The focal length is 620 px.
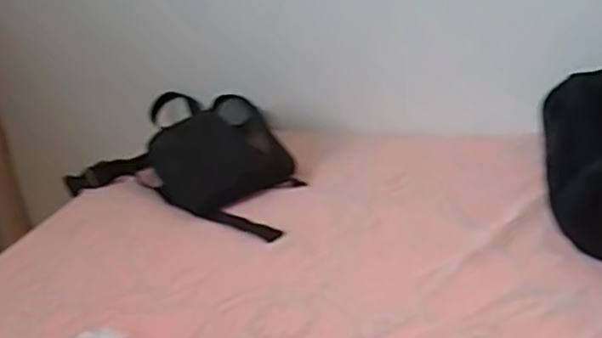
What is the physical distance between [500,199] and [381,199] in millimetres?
132

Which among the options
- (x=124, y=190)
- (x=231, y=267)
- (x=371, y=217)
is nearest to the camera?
(x=231, y=267)

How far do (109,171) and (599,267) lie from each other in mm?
579

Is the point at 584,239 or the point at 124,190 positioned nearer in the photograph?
the point at 584,239

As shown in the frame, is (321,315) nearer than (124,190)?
Yes

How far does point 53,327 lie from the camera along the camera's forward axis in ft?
1.77

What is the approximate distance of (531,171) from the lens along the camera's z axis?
698 millimetres

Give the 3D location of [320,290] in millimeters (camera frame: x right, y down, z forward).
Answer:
(17, 110, 559)

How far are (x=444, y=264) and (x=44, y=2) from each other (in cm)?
91.9

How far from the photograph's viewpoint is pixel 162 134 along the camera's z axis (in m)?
0.85

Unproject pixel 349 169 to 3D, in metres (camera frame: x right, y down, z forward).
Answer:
(0.063, 0.001, 0.798)

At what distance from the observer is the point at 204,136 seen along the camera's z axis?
789mm

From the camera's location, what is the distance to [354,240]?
641 millimetres

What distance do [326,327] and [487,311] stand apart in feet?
0.45

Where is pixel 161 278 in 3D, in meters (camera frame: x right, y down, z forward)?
(-0.135, 0.106, 0.595)

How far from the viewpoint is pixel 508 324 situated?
49.7 cm

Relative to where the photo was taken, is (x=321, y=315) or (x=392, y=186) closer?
(x=321, y=315)

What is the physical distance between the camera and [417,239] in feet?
2.07

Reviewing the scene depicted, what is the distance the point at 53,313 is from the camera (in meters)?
0.56

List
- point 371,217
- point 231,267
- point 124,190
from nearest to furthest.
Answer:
point 231,267, point 371,217, point 124,190

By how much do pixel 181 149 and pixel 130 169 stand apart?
0.243ft

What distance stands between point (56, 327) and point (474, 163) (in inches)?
19.36

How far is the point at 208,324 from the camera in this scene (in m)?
0.52
